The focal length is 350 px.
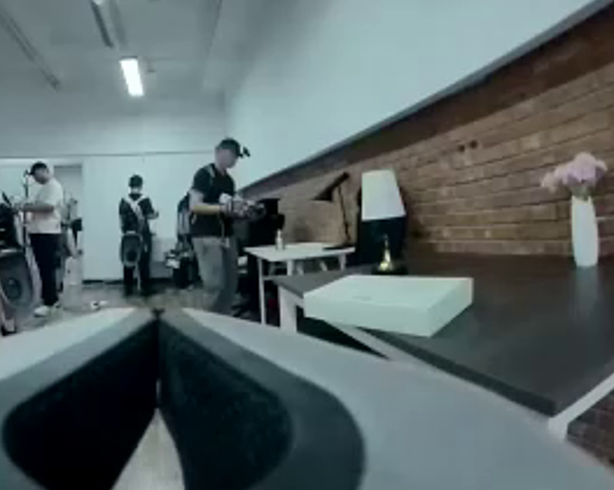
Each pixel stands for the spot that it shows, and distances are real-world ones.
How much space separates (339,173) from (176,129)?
346.6 cm

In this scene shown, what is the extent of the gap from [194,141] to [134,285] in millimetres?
2359

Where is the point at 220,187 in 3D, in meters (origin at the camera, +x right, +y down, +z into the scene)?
(-0.614, -0.405, 2.542)

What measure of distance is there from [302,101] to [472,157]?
155.5 cm

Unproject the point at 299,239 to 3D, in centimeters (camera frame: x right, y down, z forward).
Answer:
(-6.4, -5.4, 350.7)

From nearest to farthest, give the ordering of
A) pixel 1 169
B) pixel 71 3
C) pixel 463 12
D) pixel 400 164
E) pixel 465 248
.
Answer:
pixel 463 12
pixel 465 248
pixel 400 164
pixel 71 3
pixel 1 169

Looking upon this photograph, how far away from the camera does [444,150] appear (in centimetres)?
166.6

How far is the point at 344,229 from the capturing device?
2.655 metres

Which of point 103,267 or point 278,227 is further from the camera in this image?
point 103,267

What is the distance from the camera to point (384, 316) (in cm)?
80.7

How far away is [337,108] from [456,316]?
5.608 ft

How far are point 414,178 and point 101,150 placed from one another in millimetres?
4358

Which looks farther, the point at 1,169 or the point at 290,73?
the point at 1,169

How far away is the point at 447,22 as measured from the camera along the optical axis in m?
1.279

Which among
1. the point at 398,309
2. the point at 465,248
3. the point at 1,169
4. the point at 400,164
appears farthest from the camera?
the point at 1,169

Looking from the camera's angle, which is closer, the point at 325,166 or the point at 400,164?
the point at 400,164

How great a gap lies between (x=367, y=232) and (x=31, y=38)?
4.299 m

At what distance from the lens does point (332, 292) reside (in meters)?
0.946

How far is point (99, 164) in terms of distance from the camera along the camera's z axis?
4.420m

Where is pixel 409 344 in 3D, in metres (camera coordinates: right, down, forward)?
(0.194, 0.185, 0.718)

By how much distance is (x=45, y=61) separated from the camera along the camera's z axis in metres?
3.370

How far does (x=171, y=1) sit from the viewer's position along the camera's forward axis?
270.4cm

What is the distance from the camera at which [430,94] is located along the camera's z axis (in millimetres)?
1486
